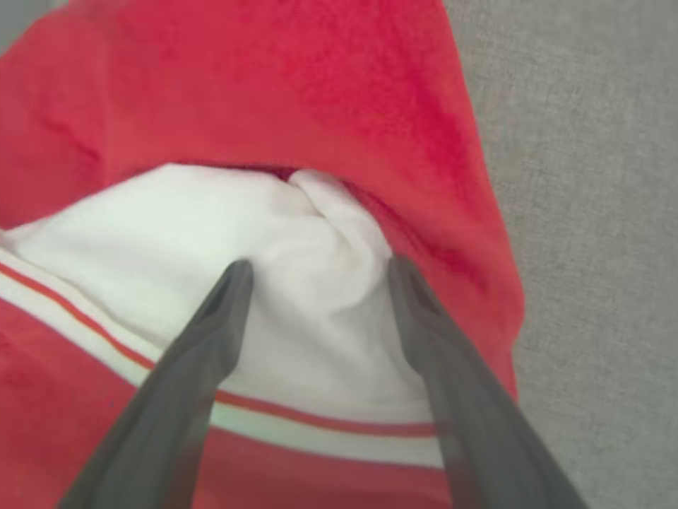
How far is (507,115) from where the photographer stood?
0.154 meters

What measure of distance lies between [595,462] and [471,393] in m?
0.134

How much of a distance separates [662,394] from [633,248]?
0.064 m

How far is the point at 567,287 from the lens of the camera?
0.149 m

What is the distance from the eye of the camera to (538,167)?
0.152 m

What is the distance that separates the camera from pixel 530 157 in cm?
15.2

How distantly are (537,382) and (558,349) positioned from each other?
17 mm

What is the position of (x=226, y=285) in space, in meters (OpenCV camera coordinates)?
(-0.030, 0.008, 0.091)

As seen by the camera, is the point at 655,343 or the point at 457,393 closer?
the point at 457,393

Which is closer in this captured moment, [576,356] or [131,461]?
[131,461]

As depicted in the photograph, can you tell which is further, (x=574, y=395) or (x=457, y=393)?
(x=574, y=395)

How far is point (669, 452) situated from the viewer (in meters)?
0.146

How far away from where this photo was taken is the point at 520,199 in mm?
151

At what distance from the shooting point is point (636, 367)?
14.7 cm

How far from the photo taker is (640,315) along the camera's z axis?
0.148 m

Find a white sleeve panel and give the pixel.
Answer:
(311, 340)

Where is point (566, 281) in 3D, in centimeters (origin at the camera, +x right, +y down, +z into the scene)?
(9.8, 1.1, 14.9)
